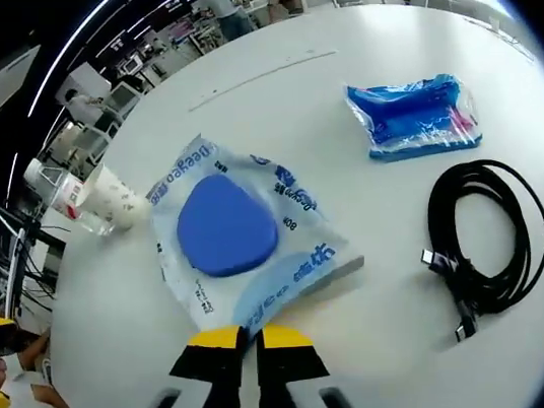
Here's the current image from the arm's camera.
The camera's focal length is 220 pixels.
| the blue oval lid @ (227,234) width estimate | 7 cm |
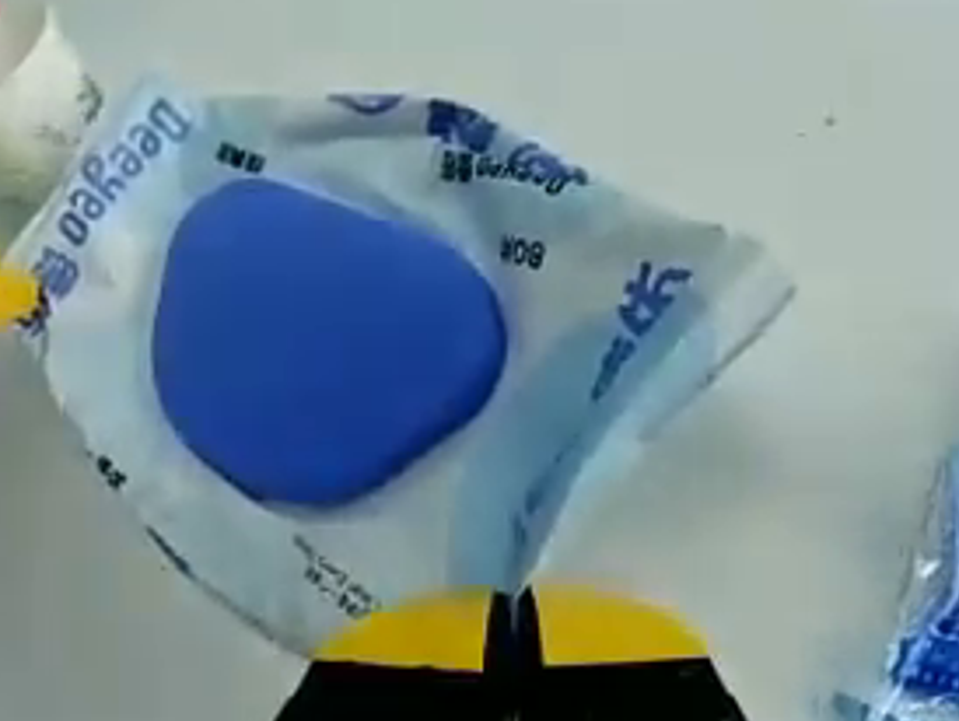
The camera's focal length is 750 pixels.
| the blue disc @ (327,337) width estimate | 7 cm |
